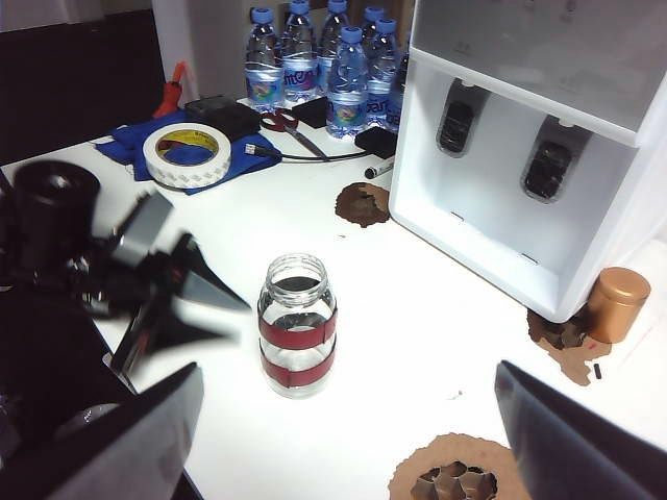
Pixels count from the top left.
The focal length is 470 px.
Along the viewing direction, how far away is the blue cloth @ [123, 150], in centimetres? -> 70.5 cm
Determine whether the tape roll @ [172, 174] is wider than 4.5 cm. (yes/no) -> yes
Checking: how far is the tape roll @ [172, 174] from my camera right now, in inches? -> 24.5 in
